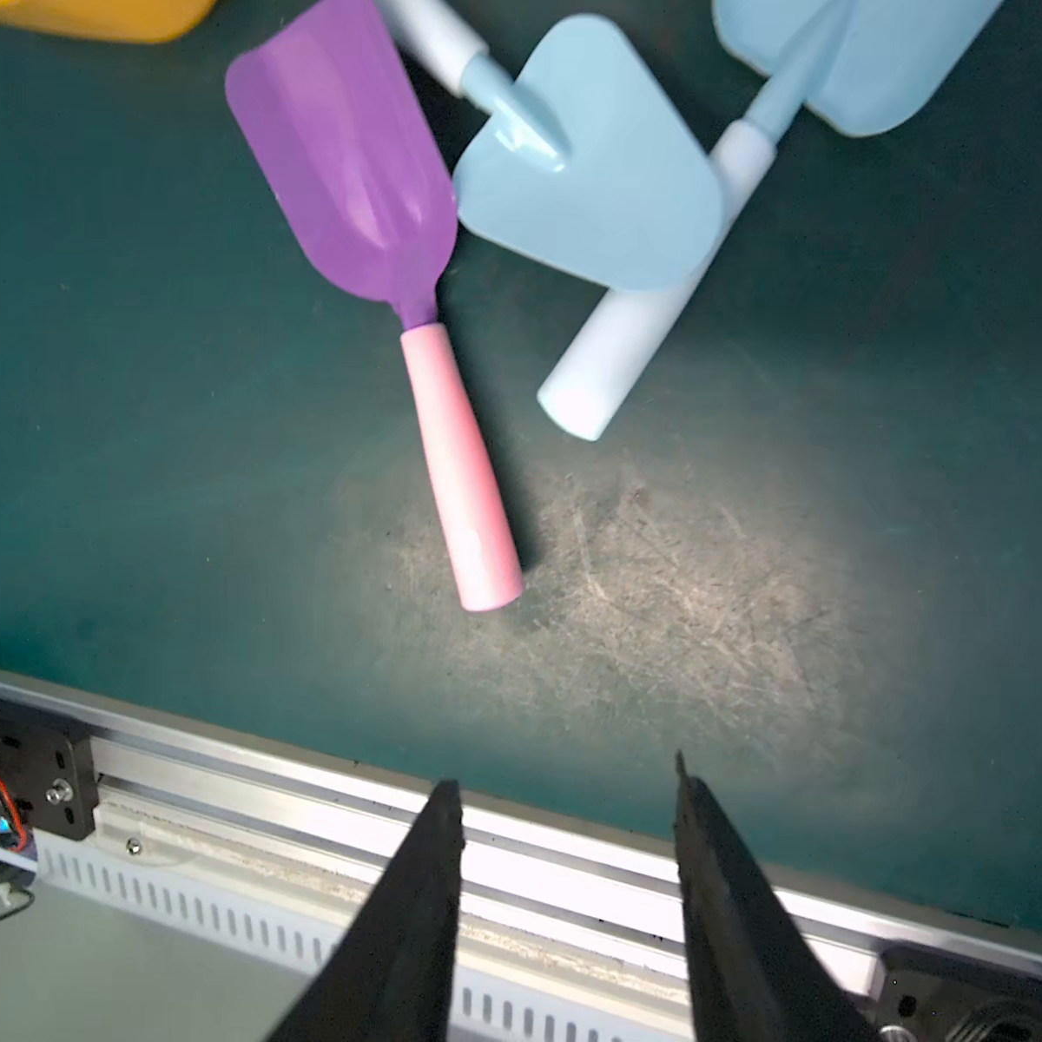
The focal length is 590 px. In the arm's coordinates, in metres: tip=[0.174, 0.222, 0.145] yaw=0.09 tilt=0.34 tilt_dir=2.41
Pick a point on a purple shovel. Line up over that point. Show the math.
Purple shovel: at (322, 99)
Going straight down, the gripper lands at: (643, 558)
Offset right in the image ~ -0.112 m
Offset up in the image ~ 0.151 m
Image right, in the arm's axes = (cos(yaw), sin(yaw)) = (cos(0.09), sin(0.09)) = (0.996, 0.090)
Image up, in the arm's axes = (-sin(yaw), cos(yaw)) = (-0.090, 0.996)
Move = offset right * image right + offset up * image up = -0.112 * (0.996, 0.090) + 0.151 * (-0.090, 0.996) = (-0.125, 0.140) m
Target = tip + move = (0.174, 0.222) + (-0.125, 0.140) = (0.049, 0.362) m
Distance to move = sqrt((-0.125)**2 + 0.140**2) = 0.188 m
Already lined up (within 0.02 m)? 0.188 >= 0.02, so no
